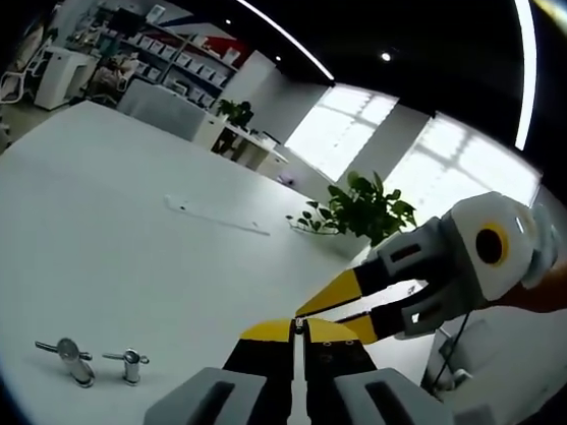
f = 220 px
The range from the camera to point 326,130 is 369.6 cm.
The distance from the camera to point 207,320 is 24.5 cm.
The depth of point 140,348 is 15.3 cm.
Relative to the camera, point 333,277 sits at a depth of 61.9 cm.
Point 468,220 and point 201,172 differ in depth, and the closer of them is point 468,220.
